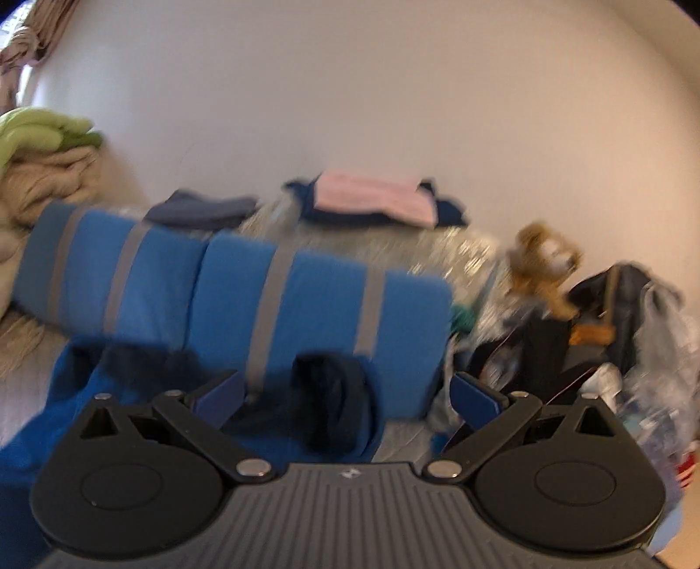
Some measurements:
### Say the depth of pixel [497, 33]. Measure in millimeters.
about 850 millimeters

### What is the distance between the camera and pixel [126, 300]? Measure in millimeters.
about 658 millimeters

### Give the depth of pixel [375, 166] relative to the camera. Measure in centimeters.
about 99.2 centimeters

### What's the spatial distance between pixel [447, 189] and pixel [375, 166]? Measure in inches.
about 9.9 inches

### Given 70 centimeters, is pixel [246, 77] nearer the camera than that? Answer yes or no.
no

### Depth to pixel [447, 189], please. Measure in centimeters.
about 101.5 centimeters

